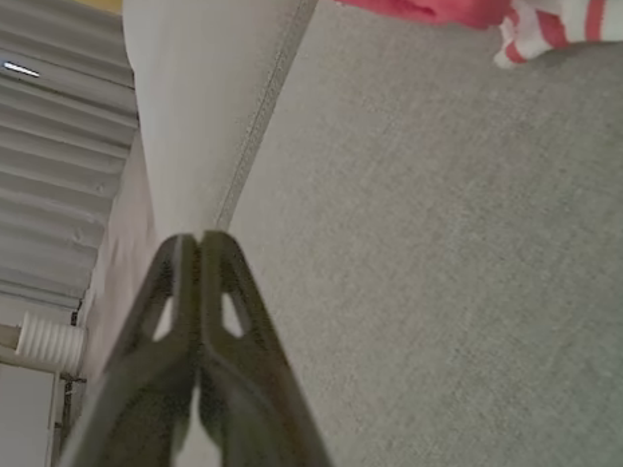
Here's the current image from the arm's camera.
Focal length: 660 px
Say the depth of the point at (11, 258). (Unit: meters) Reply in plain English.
Roughly 3.83 meters.
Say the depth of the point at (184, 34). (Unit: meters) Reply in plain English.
Roughly 0.82 meters.
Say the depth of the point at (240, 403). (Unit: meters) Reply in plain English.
Roughly 0.07 meters.
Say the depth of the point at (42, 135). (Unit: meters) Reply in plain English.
Roughly 3.56 meters.
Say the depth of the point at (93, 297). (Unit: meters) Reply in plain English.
Roughly 3.57 meters.
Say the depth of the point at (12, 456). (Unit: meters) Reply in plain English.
Roughly 2.53 meters.
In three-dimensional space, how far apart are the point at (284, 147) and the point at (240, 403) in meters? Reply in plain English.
Roughly 0.31 meters in a straight line.
